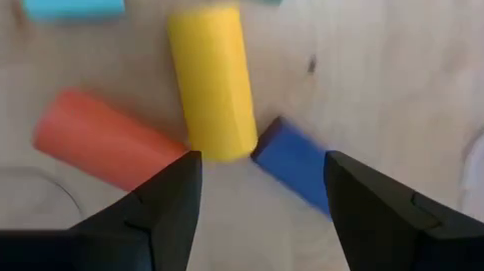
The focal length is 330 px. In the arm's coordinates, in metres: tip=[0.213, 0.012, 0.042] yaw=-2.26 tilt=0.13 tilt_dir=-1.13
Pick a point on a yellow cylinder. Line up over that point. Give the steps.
Yellow cylinder: pixel (210, 81)
Going straight down, the gripper lands at: (257, 139)
Gap right in the image ~ -0.018 m
Gap up in the image ~ 0.024 m
Image right, in the arm's axes = (cos(yaw), sin(yaw)) = (cos(-2.26), sin(-2.26)) = (-0.636, -0.772)
Image up, in the arm's axes = (-sin(yaw), cos(yaw)) = (0.772, -0.636)
Move = gap right * image right + gap up * image up = -0.018 * (-0.636, -0.772) + 0.024 * (0.772, -0.636) = (0.030, -0.001) m
Target = tip + move = (0.213, 0.012) + (0.030, -0.001) = (0.243, 0.011) m
Distance to move = sqrt(0.030**2 + (-0.001)**2) = 0.030 m
Lined up before the move (within 0.02 m)? 0.030 >= 0.02, so no
